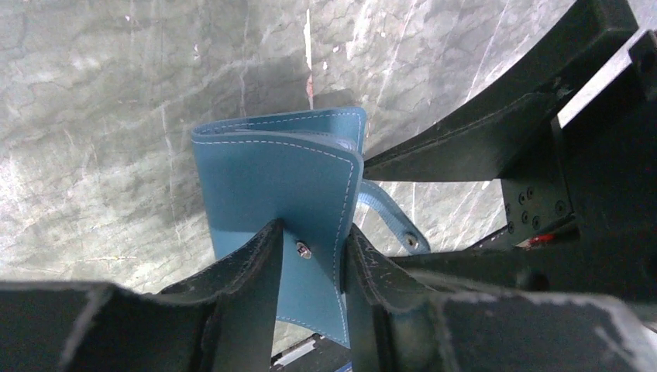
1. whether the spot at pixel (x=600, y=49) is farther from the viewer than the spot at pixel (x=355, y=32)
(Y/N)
N
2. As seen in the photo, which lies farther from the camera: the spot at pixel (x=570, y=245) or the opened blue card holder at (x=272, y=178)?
opened blue card holder at (x=272, y=178)
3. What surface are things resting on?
They are on a grey, scratched and marbled surface.
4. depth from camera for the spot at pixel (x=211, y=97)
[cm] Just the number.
13.7
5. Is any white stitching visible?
Yes, white stitching is visible.
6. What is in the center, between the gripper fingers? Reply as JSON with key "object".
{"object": "blue wallet or card holder with white stitching"}
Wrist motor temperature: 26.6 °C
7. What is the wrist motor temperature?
The wrist motor temperature is 26.6 °C.
